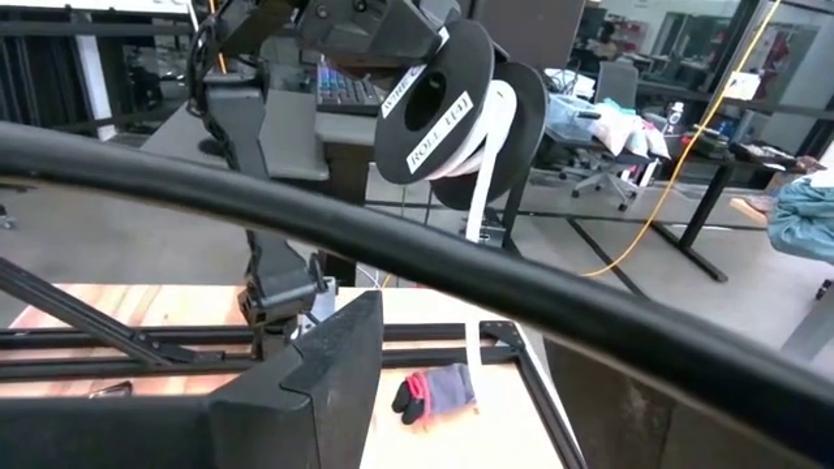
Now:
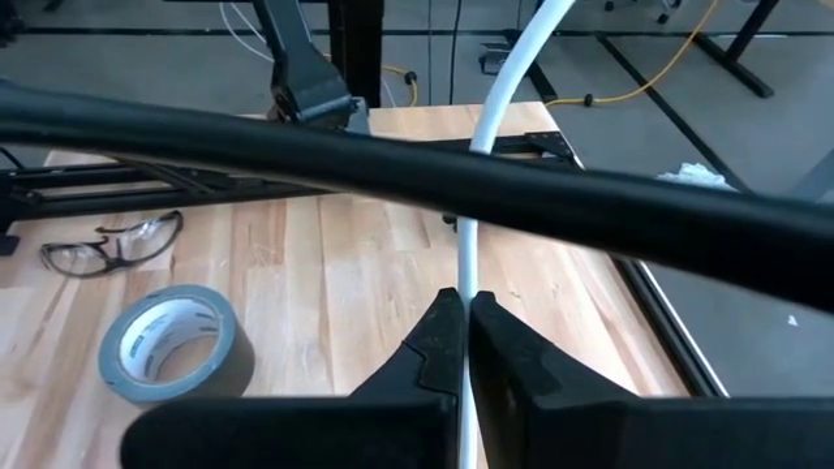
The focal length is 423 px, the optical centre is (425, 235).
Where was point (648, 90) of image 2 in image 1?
[614, 269]
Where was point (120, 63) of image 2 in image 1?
[126, 212]
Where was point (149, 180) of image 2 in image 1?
[108, 348]
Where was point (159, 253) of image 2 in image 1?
hidden
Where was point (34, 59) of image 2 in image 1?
[47, 204]
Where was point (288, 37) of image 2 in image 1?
[266, 238]
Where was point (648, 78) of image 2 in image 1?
[613, 258]
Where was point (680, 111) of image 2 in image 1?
[645, 290]
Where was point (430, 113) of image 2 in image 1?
[397, 294]
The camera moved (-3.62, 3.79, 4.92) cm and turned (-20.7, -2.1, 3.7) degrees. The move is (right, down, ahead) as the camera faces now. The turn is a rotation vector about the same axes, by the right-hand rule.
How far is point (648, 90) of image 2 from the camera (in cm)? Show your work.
Same point in image 1: (614, 269)
Lens distortion: small
Corrected for the turn = (614, 269) rotated by (20.7, 2.1, -3.7) degrees = (639, 98)
Parallax in x = 639 − 648 = -9 px, too small to triangulate
Estimated depth ≈ 235.9 cm
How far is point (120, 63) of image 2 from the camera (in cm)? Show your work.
Same point in image 1: (126, 212)
Lens distortion: small
Corrected for the turn = (126, 212) rotated by (20.7, 2.1, -3.7) degrees = (120, 72)
Parallax in y = 72 − 63 = 9 px, too small to triangulate
Estimated depth ≈ 201.5 cm
